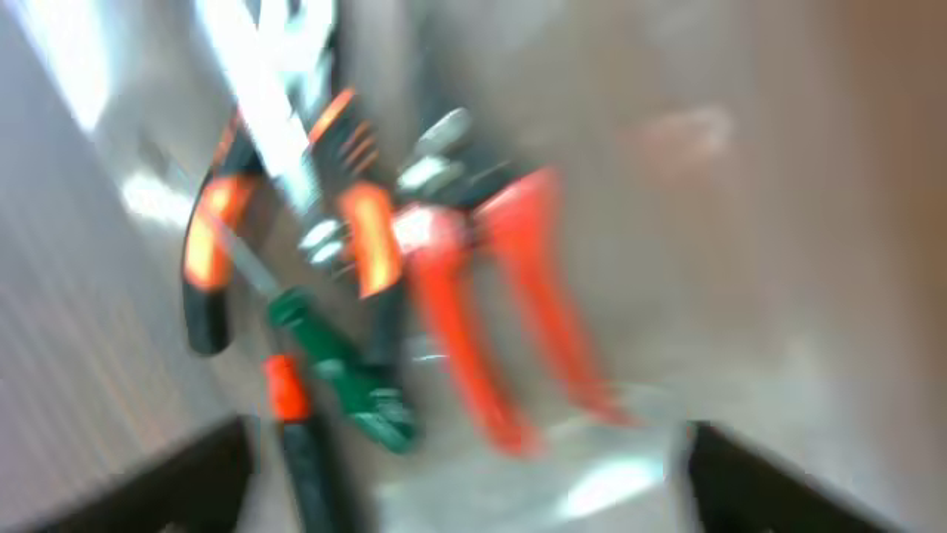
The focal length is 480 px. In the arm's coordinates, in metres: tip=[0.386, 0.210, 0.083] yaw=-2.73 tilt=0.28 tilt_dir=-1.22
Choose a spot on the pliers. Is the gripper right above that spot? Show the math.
Pliers: pixel (484, 199)
Where the gripper would land: (465, 326)
Offset right in the picture: about 0.006 m
Offset up in the picture: about 0.046 m
Picture right, in the arm's axes = (cos(yaw), sin(yaw)) = (cos(-2.73), sin(-2.73)) = (-0.916, -0.400)
Picture up, in the arm's axes = (-sin(yaw), cos(yaw)) = (0.400, -0.916)
Move = offset right * picture right + offset up * picture up = 0.006 * (-0.916, -0.400) + 0.046 * (0.400, -0.916) = (0.013, -0.045) m
New position = tip + move = (0.386, 0.210) + (0.013, -0.045) = (0.399, 0.165) m
Length of the move = sqrt(0.013^2 + (-0.045)^2) = 0.047 m
Lined up (within 0.02 m)? 0.047 >= 0.02, so no
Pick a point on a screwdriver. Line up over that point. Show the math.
Screwdriver: pixel (376, 412)
Where the gripper would land: (465, 326)
Offset right in the picture: about -0.033 m
Offset up in the picture: about -0.033 m
Picture right, in the arm's axes = (cos(yaw), sin(yaw)) = (cos(-2.73), sin(-2.73)) = (-0.916, -0.400)
Picture up, in the arm's axes = (-sin(yaw), cos(yaw)) = (0.400, -0.916)
Move = offset right * picture right + offset up * picture up = -0.033 * (-0.916, -0.400) + (-0.033) * (0.400, -0.916) = (0.017, 0.043) m
New position = tip + move = (0.386, 0.210) + (0.017, 0.043) = (0.403, 0.253) m
Length of the move = sqrt(0.017^2 + 0.043^2) = 0.046 m
Lined up before moving (within 0.02 m)? 0.046 >= 0.02, so no
